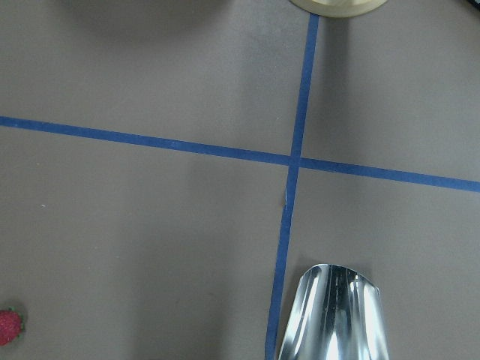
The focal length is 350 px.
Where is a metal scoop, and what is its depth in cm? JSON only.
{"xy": [335, 322], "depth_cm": 30.8}
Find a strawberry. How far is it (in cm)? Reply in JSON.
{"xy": [10, 319], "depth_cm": 31.8}
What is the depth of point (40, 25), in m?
0.367
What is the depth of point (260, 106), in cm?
35.0
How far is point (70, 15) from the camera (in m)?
0.368
